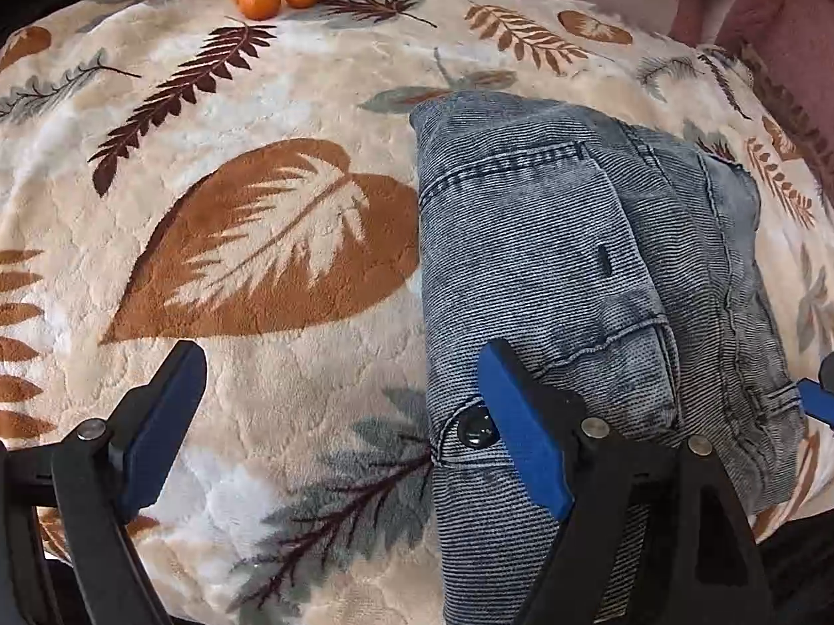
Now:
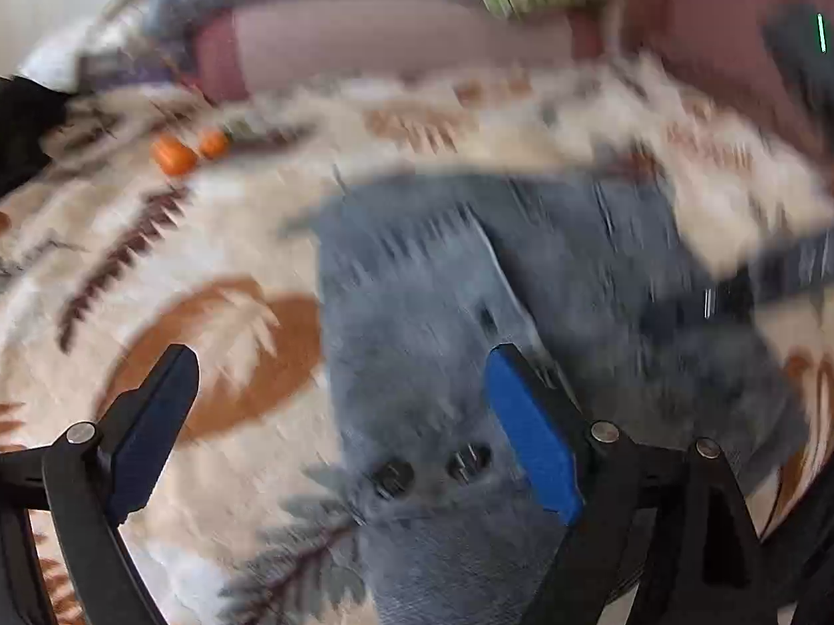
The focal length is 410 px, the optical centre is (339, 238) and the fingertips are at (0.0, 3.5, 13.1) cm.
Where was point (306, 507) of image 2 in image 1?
[381, 433]
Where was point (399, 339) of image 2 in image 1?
[505, 262]
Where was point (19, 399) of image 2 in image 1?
[37, 245]
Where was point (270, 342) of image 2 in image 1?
[358, 226]
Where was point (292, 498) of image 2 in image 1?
[367, 421]
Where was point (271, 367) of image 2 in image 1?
[357, 256]
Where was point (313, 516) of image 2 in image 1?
[387, 445]
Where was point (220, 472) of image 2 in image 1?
[287, 375]
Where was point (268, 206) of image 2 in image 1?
[360, 71]
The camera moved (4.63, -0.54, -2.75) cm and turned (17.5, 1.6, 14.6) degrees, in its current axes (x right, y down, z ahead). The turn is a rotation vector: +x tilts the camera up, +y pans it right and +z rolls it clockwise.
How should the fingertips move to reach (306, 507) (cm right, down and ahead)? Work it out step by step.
Match in image 1: (381, 433)
Lens distortion: too large to triangulate
Estimated depth ~ 13.6 cm
Right of the camera ~ -1.3 cm
Down from the camera ~ 10.6 cm
Offset = (right, down, depth) - fingertips = (-1.3, 10.6, 13.6) - (0.0, 3.5, 13.1) = (-1.3, 7.1, 0.5) cm
Between the fingers? no
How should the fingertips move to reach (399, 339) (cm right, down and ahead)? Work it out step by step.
Match in image 1: (505, 262)
Lens distortion: too large to triangulate
Estimated depth ~ 16.7 cm
Right of the camera ~ 2.5 cm
Down from the camera ~ 4.3 cm
Offset = (right, down, depth) - fingertips = (2.5, 4.3, 16.7) - (0.0, 3.5, 13.1) = (2.5, 0.8, 3.6) cm
Between the fingers? no
